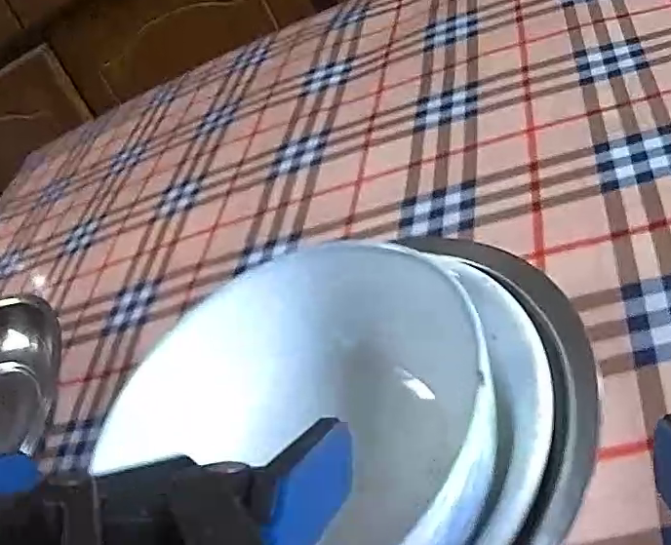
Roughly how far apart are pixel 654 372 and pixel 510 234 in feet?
0.337

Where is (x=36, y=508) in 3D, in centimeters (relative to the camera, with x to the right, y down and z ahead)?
(-4.0, 3.0, 8.5)

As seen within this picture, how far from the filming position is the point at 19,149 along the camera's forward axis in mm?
1034

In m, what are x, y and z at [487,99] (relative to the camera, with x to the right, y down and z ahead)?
(0.084, -0.098, 0.400)

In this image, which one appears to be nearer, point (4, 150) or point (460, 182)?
point (460, 182)

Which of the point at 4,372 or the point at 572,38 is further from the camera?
the point at 4,372

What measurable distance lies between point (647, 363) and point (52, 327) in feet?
1.060

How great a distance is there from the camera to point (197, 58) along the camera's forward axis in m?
0.882

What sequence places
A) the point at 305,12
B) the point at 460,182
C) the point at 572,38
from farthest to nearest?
the point at 305,12 > the point at 572,38 > the point at 460,182

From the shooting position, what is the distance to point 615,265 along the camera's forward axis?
264 millimetres

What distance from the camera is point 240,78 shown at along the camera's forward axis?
612 millimetres

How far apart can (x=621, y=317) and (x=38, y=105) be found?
933mm

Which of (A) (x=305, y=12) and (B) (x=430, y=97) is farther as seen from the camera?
(A) (x=305, y=12)

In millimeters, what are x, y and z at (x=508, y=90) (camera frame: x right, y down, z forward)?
(96, -104, 398)

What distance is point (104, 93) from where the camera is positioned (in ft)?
3.097

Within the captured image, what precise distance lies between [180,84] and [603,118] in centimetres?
45.7

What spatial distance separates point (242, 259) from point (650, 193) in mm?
219

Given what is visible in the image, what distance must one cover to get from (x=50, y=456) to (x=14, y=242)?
0.303 m

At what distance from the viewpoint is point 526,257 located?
29.3 cm

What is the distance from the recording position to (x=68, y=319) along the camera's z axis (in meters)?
0.462

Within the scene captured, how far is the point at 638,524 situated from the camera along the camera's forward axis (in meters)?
0.191

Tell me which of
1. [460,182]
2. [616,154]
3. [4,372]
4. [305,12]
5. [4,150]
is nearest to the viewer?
[616,154]

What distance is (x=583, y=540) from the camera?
196 millimetres
